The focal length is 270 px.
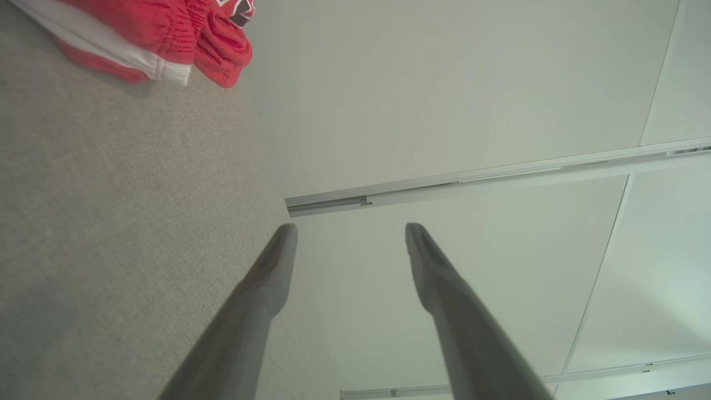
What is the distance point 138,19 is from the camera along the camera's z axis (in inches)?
4.45

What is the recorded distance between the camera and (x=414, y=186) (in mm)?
740

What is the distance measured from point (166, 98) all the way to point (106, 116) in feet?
0.177

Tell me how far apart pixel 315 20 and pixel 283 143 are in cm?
29.0

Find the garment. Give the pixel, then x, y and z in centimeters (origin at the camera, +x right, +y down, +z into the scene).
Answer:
[161,38], at (-9.1, -7.3, 12.8)

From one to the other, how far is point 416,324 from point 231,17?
1.018m

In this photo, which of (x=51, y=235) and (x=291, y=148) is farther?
(x=291, y=148)

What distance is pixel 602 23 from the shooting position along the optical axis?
539 mm

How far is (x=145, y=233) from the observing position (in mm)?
163

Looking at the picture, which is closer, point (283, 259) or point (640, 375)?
point (283, 259)

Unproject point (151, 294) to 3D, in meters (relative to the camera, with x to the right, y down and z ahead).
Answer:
(-0.120, 0.062, 0.161)

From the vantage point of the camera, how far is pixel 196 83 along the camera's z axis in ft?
0.776

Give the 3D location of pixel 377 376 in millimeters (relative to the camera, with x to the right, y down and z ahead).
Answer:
(103, 760, 1115)

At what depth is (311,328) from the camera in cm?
48.5

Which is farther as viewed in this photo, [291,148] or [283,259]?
[291,148]

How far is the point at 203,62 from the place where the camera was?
0.778 ft

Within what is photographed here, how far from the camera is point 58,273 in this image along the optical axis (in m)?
0.116

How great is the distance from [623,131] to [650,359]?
97.4 cm
